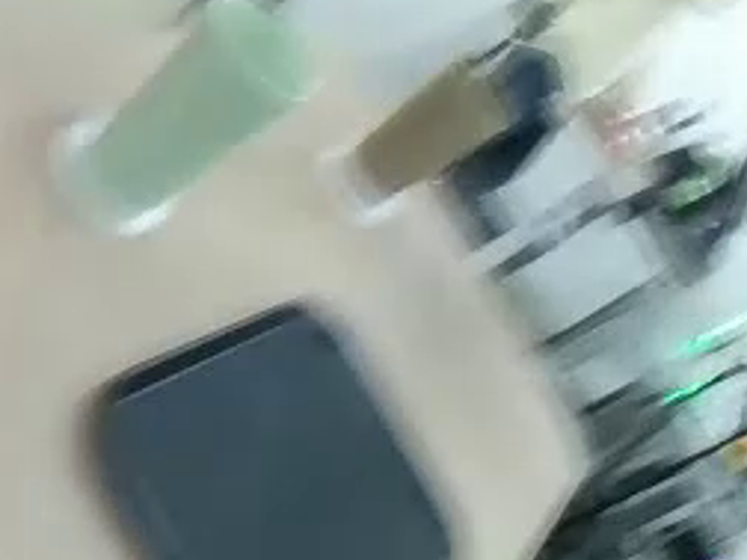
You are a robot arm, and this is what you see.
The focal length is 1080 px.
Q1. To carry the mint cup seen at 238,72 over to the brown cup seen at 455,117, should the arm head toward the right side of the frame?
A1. yes

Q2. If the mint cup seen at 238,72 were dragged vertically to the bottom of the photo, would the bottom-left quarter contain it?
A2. yes

